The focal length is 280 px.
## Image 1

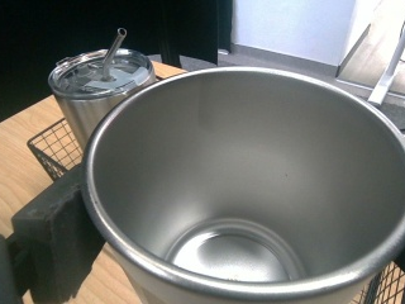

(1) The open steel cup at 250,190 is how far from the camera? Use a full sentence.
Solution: The depth of the open steel cup at 250,190 is 131mm.
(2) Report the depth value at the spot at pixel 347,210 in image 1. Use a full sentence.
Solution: The camera sees the spot at pixel 347,210 in image 1 at a depth of 91mm.
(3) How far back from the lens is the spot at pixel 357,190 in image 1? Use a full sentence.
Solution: The scene depth at the spot at pixel 357,190 in image 1 is 87mm.
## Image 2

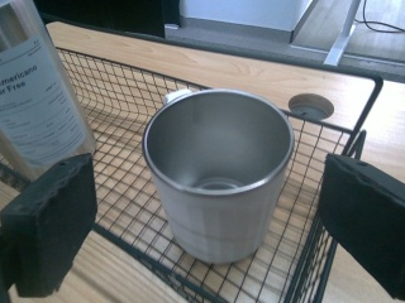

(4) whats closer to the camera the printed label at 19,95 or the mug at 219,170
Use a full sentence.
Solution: Of the two, the printed label at 19,95 and the mug at 219,170, the one nearest the camera is the printed label.
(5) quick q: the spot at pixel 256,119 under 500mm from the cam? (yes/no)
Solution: Yes.
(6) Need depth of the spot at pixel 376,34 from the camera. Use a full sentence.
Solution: Seen from the camera, the spot at pixel 376,34 lies at a depth of 1765mm.
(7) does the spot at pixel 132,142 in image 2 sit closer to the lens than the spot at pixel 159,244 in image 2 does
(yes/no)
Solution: No.
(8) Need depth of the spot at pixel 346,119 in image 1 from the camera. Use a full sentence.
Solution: In camera coordinates, the spot at pixel 346,119 in image 1 has a depth of 90mm.
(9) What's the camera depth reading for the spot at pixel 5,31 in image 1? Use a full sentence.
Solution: The spot at pixel 5,31 in image 1 lies at roughly 837mm from the camera.
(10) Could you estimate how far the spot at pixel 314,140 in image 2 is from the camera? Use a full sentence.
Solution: The scene depth at the spot at pixel 314,140 in image 2 is 297mm.
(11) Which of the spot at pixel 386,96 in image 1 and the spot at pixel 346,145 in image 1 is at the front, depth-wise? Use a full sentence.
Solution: Between the spot at pixel 386,96 in image 1 and the spot at pixel 346,145 in image 1, the one that comes first in depth is the spot at pixel 346,145 in image 1.
